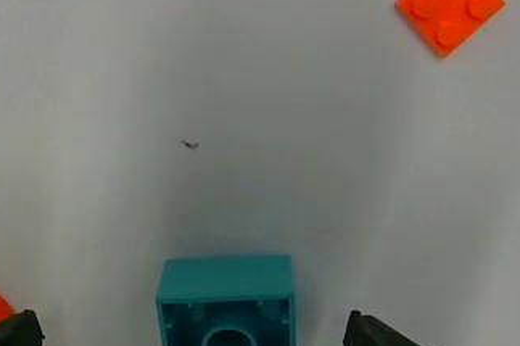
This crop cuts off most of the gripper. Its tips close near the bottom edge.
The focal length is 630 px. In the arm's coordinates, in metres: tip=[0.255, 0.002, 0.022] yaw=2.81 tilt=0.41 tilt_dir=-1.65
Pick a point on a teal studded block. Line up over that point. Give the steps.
Teal studded block: pixel (226, 309)
Spot straight below the gripper: (191, 330)
Error right in the image ≈ 0.009 m
Error up in the image ≈ 0.005 m
Image right, in the arm's axes = (cos(yaw), sin(yaw)) = (cos(2.81), sin(2.81)) = (-0.946, 0.326)
Image up, in the arm's axes = (-sin(yaw), cos(yaw)) = (-0.326, -0.946)
Move = error right × image right + error up × image up = 0.009 × (-0.946, 0.326) + 0.005 × (-0.326, -0.946) = (-0.010, -0.002) m
Goal = tip + move = (0.255, 0.002) + (-0.010, -0.002) = (0.245, 0.000) m
Length of the move = √((-0.010)² + (-0.002)²) = 0.010 m
Lined up before moving (within 0.02 m)? 0.010 < 0.02, so yes
